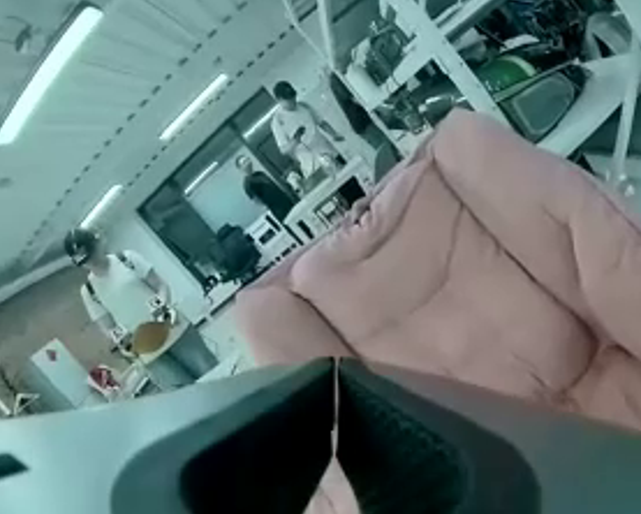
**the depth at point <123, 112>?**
Around 3.70m.

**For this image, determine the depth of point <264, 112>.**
Around 4.38m.

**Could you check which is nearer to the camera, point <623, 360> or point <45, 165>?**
Point <623, 360>.

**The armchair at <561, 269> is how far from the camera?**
Around 0.51m.

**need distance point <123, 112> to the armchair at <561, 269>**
Around 4.59m.

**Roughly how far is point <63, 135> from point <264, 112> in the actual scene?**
Around 2.49m.

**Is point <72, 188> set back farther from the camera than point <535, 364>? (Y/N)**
Y.

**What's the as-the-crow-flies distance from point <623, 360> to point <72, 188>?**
Around 5.72m.

